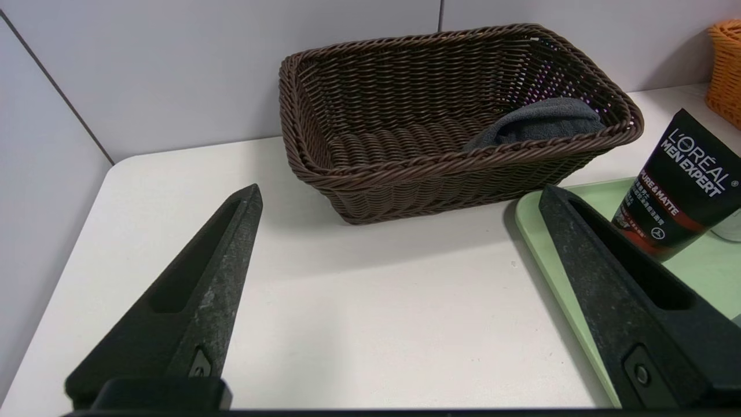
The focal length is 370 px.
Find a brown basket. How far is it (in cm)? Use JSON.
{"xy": [406, 174], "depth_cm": 27.2}
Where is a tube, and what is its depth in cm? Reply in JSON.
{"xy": [677, 186], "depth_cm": 25.8}
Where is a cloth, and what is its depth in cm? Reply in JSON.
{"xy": [538, 121], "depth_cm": 32.8}
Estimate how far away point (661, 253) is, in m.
0.280
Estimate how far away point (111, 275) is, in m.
0.341
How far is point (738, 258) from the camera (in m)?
0.322
